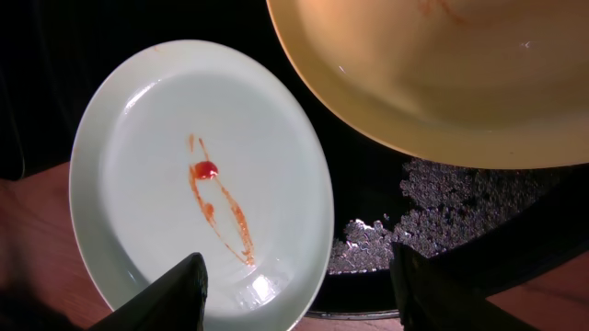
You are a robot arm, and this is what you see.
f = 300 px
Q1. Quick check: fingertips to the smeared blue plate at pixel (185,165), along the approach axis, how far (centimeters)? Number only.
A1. 9.8

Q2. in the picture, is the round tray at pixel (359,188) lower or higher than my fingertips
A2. higher

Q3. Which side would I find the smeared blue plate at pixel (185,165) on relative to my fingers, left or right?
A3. left

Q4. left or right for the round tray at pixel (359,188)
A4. right

